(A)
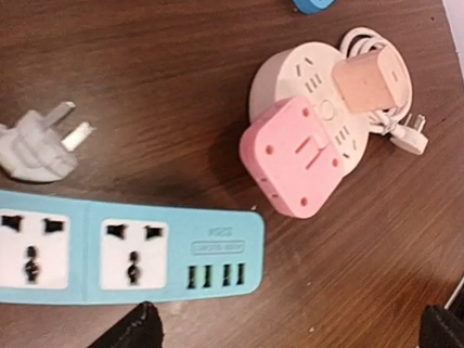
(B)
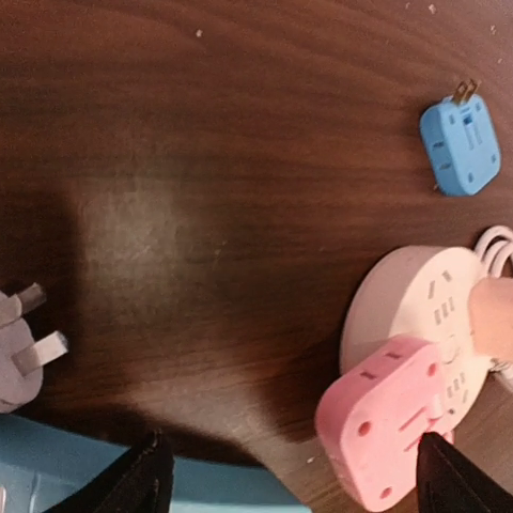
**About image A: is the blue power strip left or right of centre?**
left

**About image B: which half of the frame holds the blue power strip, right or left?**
left

